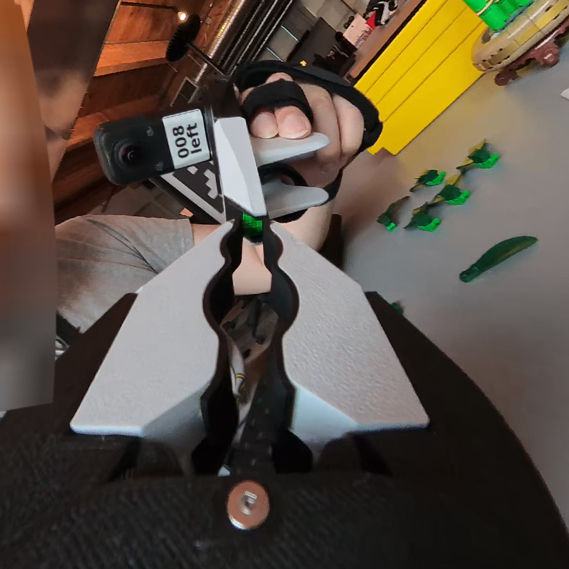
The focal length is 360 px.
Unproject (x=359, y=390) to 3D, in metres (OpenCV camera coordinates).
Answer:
(0.014, 0.020, 0.074)

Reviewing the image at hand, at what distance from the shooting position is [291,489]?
55 millimetres

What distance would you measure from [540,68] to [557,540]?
437mm

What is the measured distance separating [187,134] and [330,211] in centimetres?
20.9

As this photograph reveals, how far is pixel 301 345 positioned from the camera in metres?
0.082

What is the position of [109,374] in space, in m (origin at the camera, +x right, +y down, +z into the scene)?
(-0.036, 0.018, 0.073)

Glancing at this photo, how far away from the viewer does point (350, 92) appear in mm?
218

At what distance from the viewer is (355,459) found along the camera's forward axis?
6.3 cm

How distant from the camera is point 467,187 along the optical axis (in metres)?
0.327

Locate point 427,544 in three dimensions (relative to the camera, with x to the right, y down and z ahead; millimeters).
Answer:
(18, 33, 51)

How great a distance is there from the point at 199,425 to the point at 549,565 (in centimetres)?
5.6

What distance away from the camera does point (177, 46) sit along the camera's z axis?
2.582 meters

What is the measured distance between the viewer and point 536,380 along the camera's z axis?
177 millimetres

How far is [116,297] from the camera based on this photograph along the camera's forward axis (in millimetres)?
388

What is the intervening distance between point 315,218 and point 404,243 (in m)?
0.106

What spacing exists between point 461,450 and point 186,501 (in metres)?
0.045

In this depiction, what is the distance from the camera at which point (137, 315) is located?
0.086m

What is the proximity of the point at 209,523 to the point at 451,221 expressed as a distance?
31.4 centimetres
